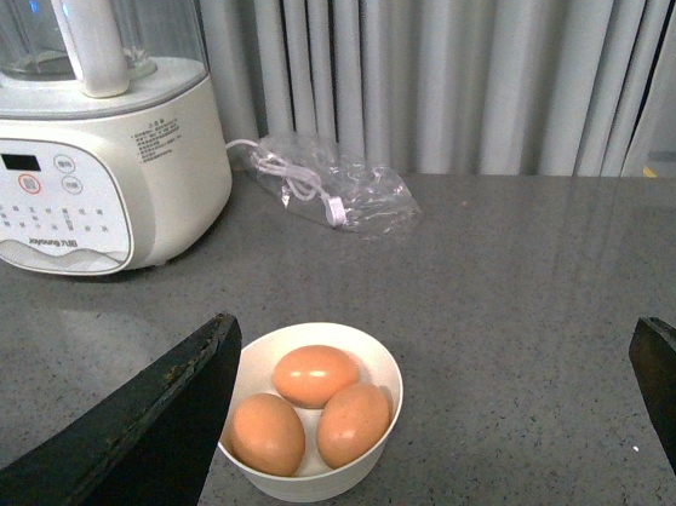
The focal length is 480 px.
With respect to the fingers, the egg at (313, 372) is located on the left.
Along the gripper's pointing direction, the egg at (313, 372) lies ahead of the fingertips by 15.1 centimetres.
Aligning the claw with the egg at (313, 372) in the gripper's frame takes 5.9 centimetres left and 17.7 centimetres down.
